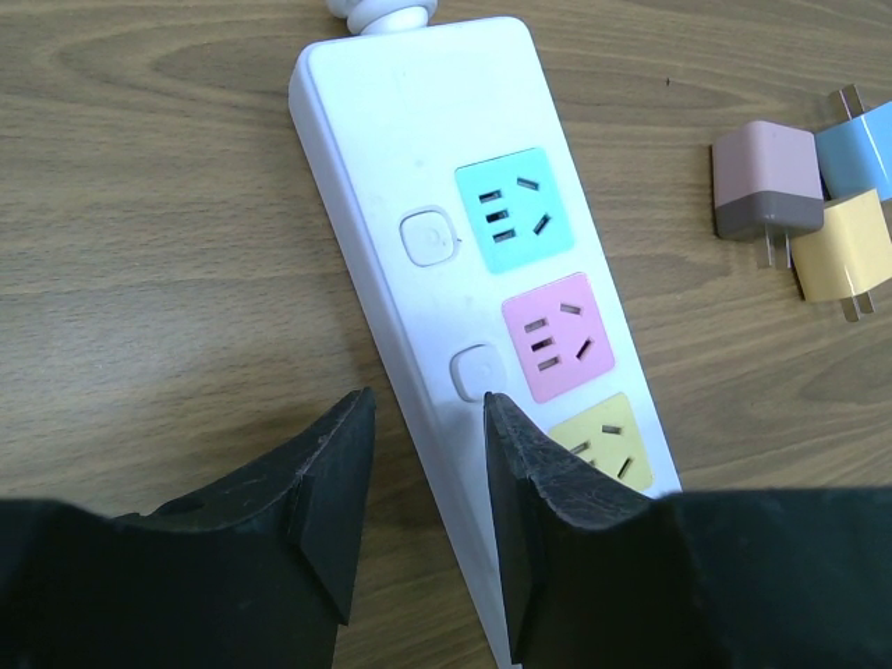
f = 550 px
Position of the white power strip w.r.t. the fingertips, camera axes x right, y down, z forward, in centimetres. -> 0.1, -7.7, 1.0
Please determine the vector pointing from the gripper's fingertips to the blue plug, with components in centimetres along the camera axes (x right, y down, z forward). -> 19.8, -10.9, 10.7
